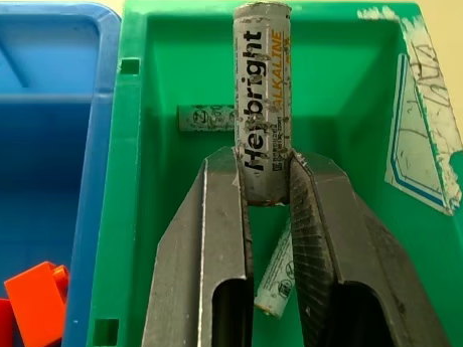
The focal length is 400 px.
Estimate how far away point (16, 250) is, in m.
0.191
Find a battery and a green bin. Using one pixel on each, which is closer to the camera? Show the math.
Battery: pixel (263, 117), depth ≈ 9.4 cm
Green bin: pixel (356, 96), depth ≈ 19.3 cm
Comparison: 9.4 < 19.3
Answer: battery
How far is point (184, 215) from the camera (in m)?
0.070
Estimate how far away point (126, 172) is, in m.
0.128
